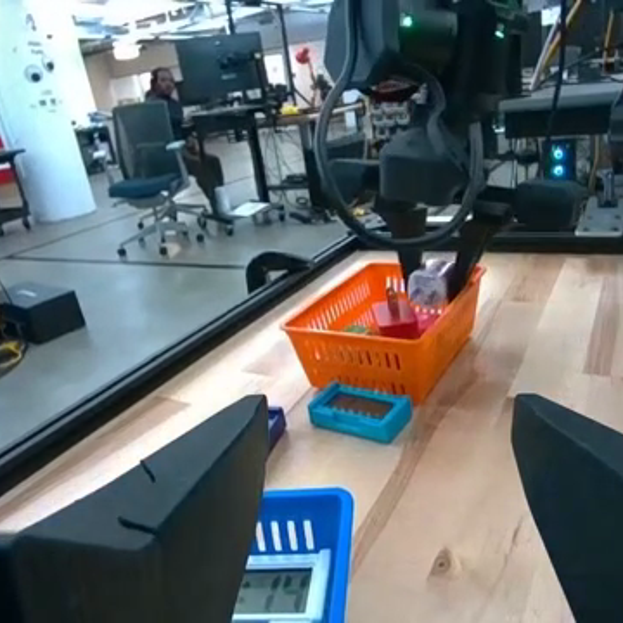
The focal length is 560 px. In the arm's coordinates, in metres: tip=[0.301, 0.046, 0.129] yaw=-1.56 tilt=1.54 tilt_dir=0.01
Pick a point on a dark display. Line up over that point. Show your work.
Dark display: at (274, 590)
Where the gripper would land: below the image
Error right in the image ≈ -0.052 m
Error up in the image ≈ 0.072 m
Image right, in the arm's axes = (cos(yaw), sin(yaw)) = (cos(-1.56), sin(-1.56)) = (0.011, -1.000)
Image up, in the arm's axes = (-sin(yaw), cos(yaw)) = (1.000, 0.011)
Move = error right × image right + error up × image up = -0.052 × (0.011, -1.000) + 0.072 × (1.000, 0.011) = (0.071, 0.053) m
Target = tip + move = (0.301, 0.046) + (0.071, 0.053) = (0.372, 0.099) m
Length of the move = √(0.071² + 0.053²) = 0.089 m
Already lined up (within 0.02 m)? 0.089 ≥ 0.02, so no
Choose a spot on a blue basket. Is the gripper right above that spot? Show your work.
Blue basket: at (293, 507)
Where the gripper would land: below the image
Error right in the image ≈ -0.043 m
Error up in the image ≈ 0.095 m
Image right, in the arm's axes = (cos(yaw), sin(yaw)) = (cos(-1.56), sin(-1.56)) = (0.011, -1.000)
Image up, in the arm's axes = (-sin(yaw), cos(yaw)) = (1.000, 0.011)
Move = error right × image right + error up × image up = -0.043 × (0.011, -1.000) + 0.095 × (1.000, 0.011) = (0.095, 0.044) m
Target = tip + move = (0.301, 0.046) + (0.095, 0.044) = (0.396, 0.090) m
Length of the move = √(0.095² + 0.044²) = 0.105 m
Lined up (within 0.02 m)? 0.105 ≥ 0.02, so no
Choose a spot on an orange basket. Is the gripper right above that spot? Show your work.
Orange basket: at (397, 366)
Where the gripper would land: below the image
Error right in the image ≈ 0.013 m
Error up in the image ≈ 0.247 m
Image right, in the arm's axes = (cos(yaw), sin(yaw)) = (cos(-1.56), sin(-1.56)) = (0.011, -1.000)
Image up, in the arm's axes = (-sin(yaw), cos(yaw)) = (1.000, 0.011)
Move = error right × image right + error up × image up = 0.013 × (0.011, -1.000) + 0.247 × (1.000, 0.011) = (0.247, -0.010) m
Target = tip + move = (0.301, 0.046) + (0.247, -0.010) = (0.548, 0.036) m
Length of the move = √(0.247² + (-0.010)²) = 0.247 m
Lined up (within 0.02 m)? 0.247 ≥ 0.02, so no
